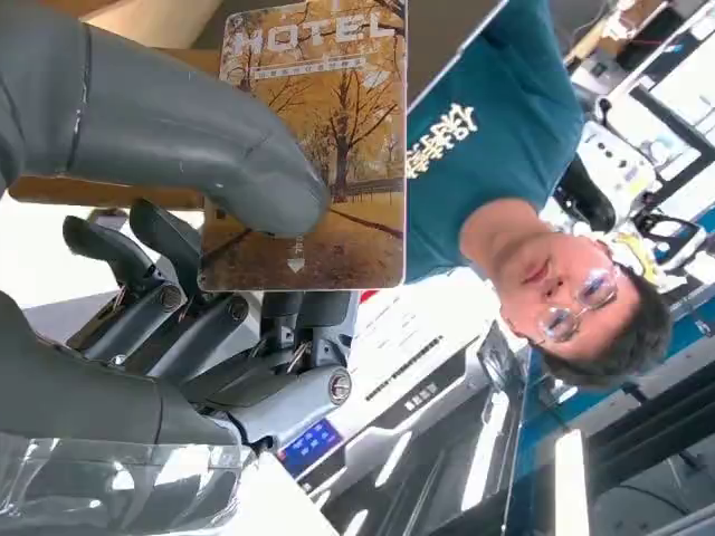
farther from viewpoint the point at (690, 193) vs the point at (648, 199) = the point at (690, 193)
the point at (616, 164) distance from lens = 5.9 feet
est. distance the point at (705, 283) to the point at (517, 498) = 6.5 feet
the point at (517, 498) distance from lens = 9.5 feet
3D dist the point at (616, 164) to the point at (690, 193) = 10.4 feet
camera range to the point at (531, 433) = 11.9 feet
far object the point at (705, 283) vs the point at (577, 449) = the point at (705, 283)
